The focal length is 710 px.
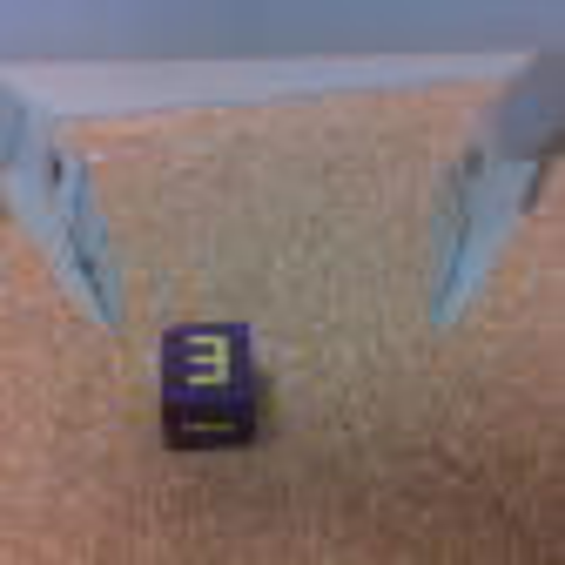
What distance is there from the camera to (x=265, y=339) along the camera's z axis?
1.037ft

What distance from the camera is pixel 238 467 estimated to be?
27.5 centimetres

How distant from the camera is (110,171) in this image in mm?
389

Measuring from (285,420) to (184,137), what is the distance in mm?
195

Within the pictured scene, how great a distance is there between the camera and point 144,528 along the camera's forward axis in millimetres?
258

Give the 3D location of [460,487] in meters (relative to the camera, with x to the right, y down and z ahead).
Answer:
(0.065, 0.078, 0.272)

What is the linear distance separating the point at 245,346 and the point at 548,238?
0.183 m

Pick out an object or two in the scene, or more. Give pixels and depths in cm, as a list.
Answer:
- purple block (211, 386): 25.7 cm

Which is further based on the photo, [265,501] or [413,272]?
[413,272]

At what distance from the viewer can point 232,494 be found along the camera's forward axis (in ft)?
0.877

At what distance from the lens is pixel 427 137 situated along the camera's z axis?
416 millimetres

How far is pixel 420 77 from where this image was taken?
17.75 inches

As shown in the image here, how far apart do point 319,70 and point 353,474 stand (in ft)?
0.882

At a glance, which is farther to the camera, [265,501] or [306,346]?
[306,346]

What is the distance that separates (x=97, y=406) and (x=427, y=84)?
0.291 m

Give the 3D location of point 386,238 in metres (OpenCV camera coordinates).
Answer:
(0.050, -0.023, 0.361)

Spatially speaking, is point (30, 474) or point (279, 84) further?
point (279, 84)

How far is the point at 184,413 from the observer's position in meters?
0.257
